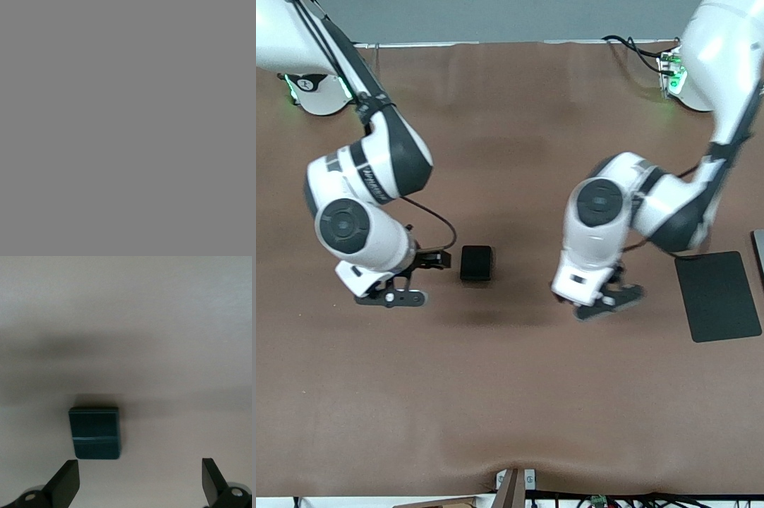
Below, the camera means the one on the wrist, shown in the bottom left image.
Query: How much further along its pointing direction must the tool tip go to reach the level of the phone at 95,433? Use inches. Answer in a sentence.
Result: The phone at 95,433 lies ahead of the gripper tips, along the gripper axis, by 5.5 inches.
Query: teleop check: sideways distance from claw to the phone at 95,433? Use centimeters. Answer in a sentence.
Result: To line the gripper up with the phone at 95,433, it needs to move 7.4 centimeters left.
